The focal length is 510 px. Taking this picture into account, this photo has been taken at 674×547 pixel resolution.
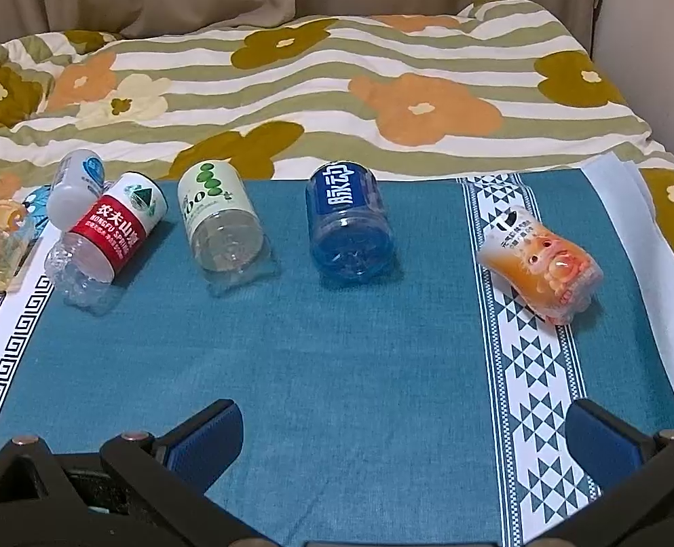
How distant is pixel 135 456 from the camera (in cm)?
7.9

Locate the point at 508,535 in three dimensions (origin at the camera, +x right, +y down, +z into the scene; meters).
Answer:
(0.078, 0.124, 0.205)

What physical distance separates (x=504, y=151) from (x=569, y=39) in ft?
1.488

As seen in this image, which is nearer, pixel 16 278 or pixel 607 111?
pixel 16 278

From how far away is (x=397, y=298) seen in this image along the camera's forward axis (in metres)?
0.316

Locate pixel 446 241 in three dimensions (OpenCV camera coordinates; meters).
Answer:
(0.075, -0.023, 0.343)

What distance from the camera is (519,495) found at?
21.8 centimetres

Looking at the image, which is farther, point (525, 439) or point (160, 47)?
point (160, 47)

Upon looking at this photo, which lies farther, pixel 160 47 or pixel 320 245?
pixel 160 47

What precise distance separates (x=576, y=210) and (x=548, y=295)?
12.6 cm

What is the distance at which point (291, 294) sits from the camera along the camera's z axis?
33.5 centimetres

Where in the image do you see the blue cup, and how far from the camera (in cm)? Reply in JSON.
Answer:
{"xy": [351, 220], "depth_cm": 30.0}

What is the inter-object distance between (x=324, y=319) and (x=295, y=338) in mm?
22

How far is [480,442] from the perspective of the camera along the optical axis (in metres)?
0.242

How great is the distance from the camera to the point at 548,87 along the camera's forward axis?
2.689ft

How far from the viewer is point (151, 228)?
1.261 feet

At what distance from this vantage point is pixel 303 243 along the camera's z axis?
36.6 centimetres

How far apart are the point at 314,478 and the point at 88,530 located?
0.663ft
